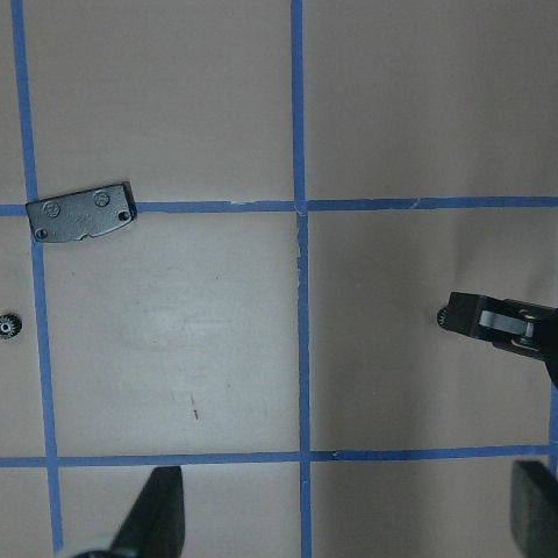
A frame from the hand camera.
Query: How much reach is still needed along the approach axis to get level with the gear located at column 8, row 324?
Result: 32.7 cm.
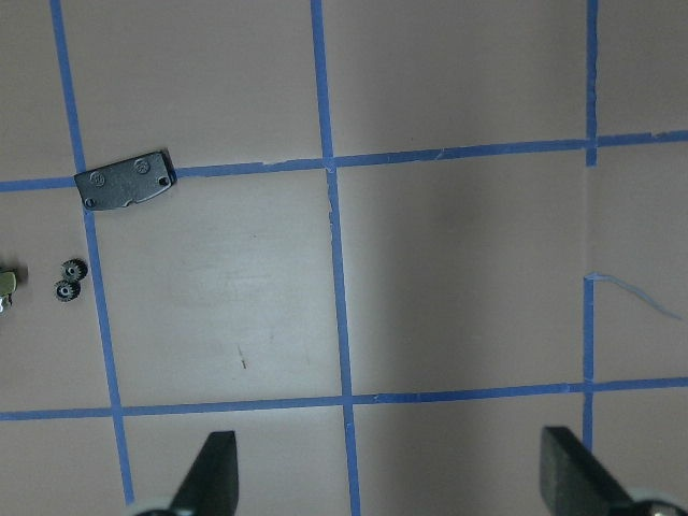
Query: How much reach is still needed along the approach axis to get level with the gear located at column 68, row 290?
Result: 33.0 cm.
